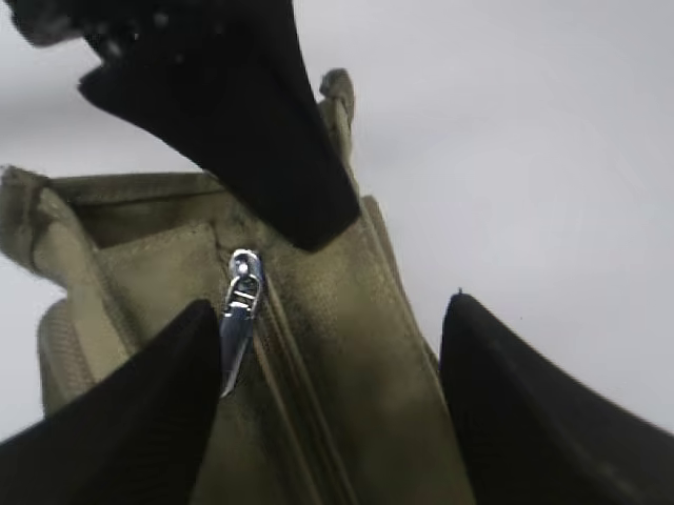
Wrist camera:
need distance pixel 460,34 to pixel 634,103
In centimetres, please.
14 cm

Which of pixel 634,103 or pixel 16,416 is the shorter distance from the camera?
pixel 16,416

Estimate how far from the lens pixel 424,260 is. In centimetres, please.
34 cm

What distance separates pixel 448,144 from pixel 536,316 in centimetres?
13 cm

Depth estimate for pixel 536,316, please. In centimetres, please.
34 cm

